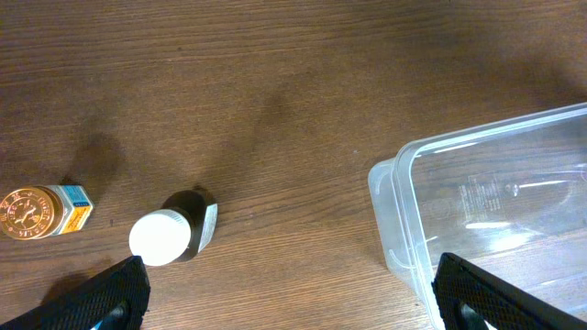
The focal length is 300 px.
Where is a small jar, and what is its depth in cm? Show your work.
Pixel: (46, 211)
Endpoints: (44, 186), (48, 235)
Apparent span = sqrt((48 - 44)**2 + (235 - 186)**2) = 49 px
Physical span ~ 3.7 cm
Depth = focal length * physical span / apparent span = 300 * 3.7 / 49 = 22.7 cm
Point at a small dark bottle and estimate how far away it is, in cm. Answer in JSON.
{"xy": [171, 233], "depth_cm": 16.6}
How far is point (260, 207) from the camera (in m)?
0.281
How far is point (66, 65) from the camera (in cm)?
27.7
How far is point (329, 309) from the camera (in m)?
0.278
